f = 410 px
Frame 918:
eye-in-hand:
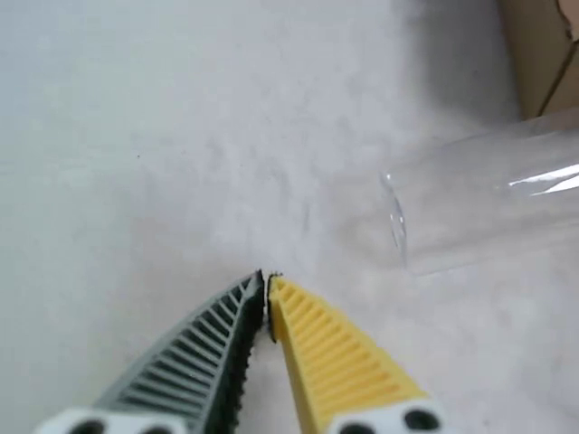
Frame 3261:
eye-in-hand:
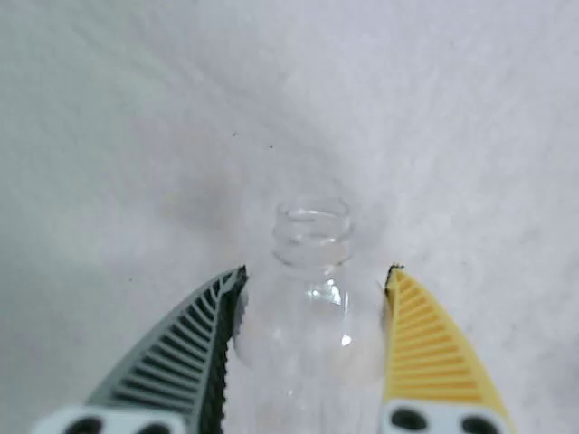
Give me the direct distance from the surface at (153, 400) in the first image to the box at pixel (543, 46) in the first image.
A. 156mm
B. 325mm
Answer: A. 156mm
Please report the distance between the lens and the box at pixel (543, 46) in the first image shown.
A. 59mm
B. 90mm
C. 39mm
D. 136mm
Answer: D. 136mm
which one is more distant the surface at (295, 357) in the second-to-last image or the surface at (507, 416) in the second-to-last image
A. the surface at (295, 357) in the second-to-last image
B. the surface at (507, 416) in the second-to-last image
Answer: B. the surface at (507, 416) in the second-to-last image
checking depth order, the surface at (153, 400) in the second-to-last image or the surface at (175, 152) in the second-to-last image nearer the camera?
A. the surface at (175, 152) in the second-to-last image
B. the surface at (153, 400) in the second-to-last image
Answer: B. the surface at (153, 400) in the second-to-last image
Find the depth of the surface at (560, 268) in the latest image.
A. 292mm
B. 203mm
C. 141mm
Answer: C. 141mm
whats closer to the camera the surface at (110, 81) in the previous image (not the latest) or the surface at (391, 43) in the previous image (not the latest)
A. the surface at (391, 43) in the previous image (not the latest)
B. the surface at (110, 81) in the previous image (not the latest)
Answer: A. the surface at (391, 43) in the previous image (not the latest)
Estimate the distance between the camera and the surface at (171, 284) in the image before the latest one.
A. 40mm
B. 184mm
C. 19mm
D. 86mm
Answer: B. 184mm
